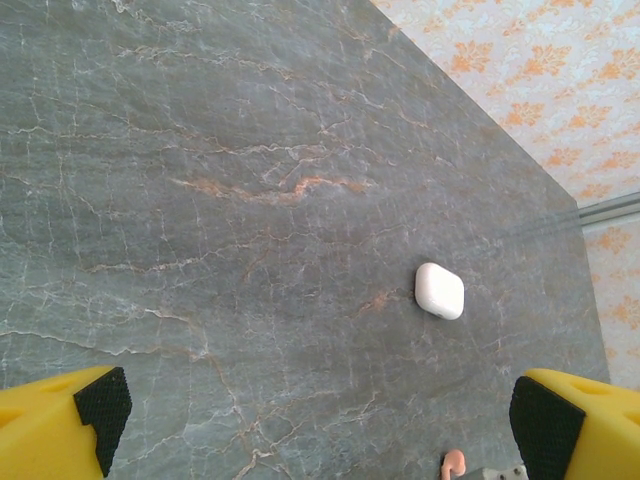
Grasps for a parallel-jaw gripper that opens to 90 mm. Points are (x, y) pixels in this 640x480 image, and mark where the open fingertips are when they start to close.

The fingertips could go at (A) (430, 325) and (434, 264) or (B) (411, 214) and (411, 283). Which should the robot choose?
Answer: A

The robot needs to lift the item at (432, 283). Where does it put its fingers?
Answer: [[429, 333], [435, 258]]

